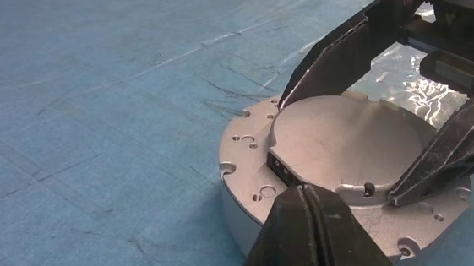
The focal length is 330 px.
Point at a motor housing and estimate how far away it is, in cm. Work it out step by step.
Location: (249, 178)
Opposite edges: (220, 159), (469, 201)
Size in the image = sqrt((469 - 220)^2 + (201 - 159)^2) = 253 px
Actual size: about 8.5 cm
Depth = focal length * actual size / size in the image = 330 * 8.5 / 253 = 11.1 cm
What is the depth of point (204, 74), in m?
0.23
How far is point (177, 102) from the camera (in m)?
0.20
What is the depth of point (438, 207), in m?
0.11
